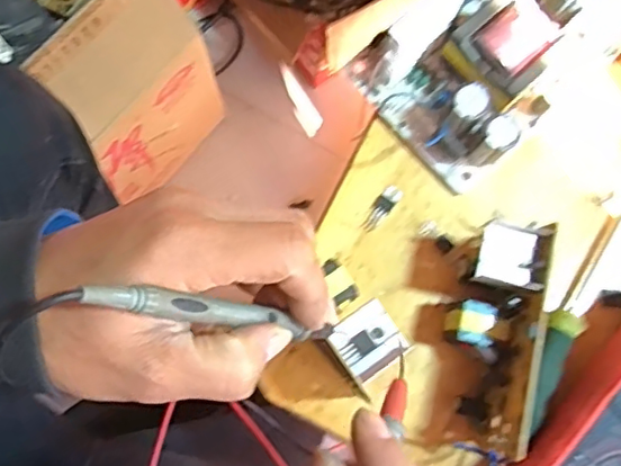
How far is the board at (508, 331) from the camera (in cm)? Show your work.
Edges: (499, 220), (477, 450)
Real size ≈ 12.4 cm
Apparent size = √((499 - 477)² + (450 - 220)²) = 231 px
Focal length ≈ 650 px
Distance from the camera = focal length × real size / apparent size = 650 × 12.4 / 231 = 34.9 cm
